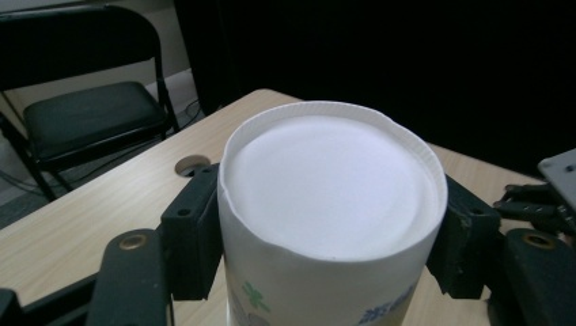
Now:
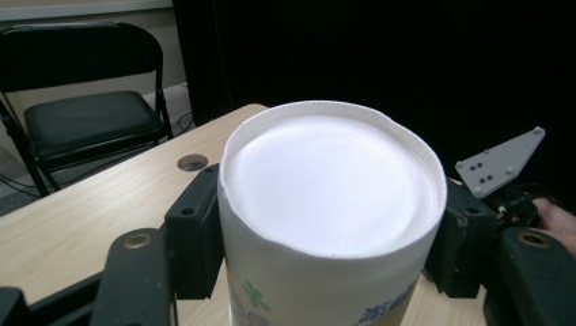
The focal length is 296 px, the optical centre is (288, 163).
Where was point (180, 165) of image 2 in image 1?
[177, 169]
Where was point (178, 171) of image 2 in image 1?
[178, 177]
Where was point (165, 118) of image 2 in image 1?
[169, 109]
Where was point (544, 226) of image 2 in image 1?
out of view
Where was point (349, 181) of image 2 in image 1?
moved
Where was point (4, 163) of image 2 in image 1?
[14, 164]
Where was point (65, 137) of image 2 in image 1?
[66, 136]
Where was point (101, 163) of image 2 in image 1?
[110, 159]
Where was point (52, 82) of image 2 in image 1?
[43, 77]
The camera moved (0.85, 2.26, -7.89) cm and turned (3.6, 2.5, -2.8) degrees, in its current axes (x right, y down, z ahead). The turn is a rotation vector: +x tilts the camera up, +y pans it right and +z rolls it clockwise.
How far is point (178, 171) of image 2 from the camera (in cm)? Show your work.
Same point in image 1: (178, 177)
Lens distortion: small
With the camera's turn undone = (178, 177) rotated by (-3.6, -2.5, 2.8) degrees = (161, 190)
Parallax in y = 190 - 171 = 19 px
Pixels from centre = 190 - 163 = 27 px
Depth = (focal length * move down - pixels from centre * move ahead) / parallax = (296 * 2.26 - 27 * (-7.89)) / 19 = (668.96 - (-213.03)) / 19 = 881.99 / 19 = 46.4 cm
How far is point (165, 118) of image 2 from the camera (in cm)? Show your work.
Same point in image 1: (169, 109)
Lens distortion: small
With the camera's turn undone = (169, 109) rotated by (-3.6, -2.5, 2.8) degrees = (157, 121)
Parallax in x = 157 - 165 = -8 px, too small to triangulate
Estimated depth ≈ 110.8 cm
